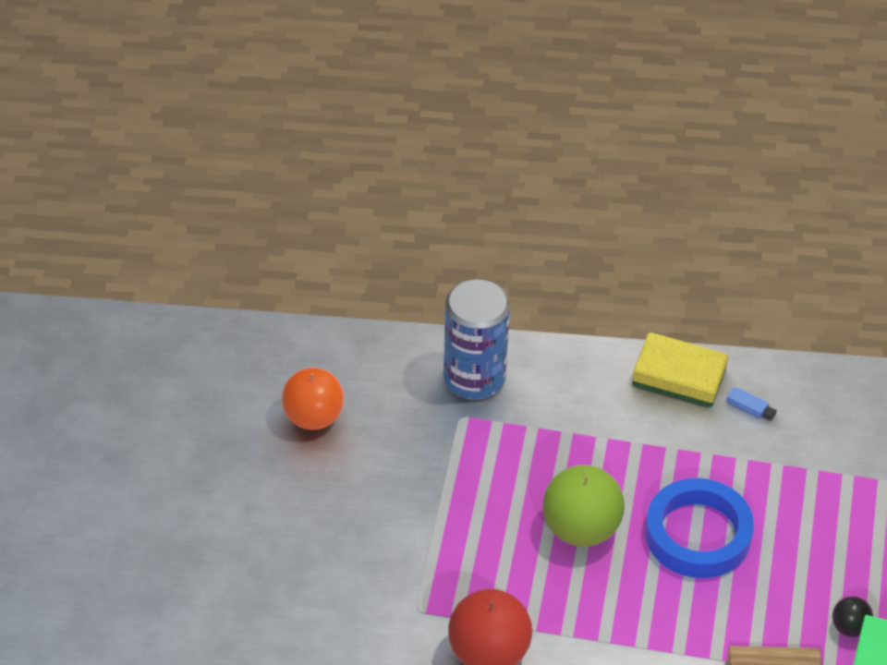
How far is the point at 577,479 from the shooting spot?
257.5cm

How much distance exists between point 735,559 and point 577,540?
15.8cm

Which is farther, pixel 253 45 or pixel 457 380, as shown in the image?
pixel 253 45

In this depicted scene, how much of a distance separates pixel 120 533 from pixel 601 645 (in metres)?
0.493

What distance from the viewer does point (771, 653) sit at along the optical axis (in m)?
2.508

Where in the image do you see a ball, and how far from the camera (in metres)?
(850,615), 2.522 metres

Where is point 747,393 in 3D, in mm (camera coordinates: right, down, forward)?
(318, 64, 2737)

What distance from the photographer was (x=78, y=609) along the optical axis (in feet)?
8.380

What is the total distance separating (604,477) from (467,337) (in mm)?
208

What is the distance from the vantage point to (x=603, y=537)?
8.466 ft

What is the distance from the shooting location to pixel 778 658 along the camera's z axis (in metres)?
2.504

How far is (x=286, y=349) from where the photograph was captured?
9.107 feet

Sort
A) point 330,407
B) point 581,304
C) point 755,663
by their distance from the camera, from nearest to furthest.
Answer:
point 755,663 < point 330,407 < point 581,304

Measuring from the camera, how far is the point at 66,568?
2.586 m

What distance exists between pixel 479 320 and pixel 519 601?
1.016ft

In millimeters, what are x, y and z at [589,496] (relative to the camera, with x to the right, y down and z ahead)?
(143, 161, 2564)

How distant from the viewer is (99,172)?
4093 mm
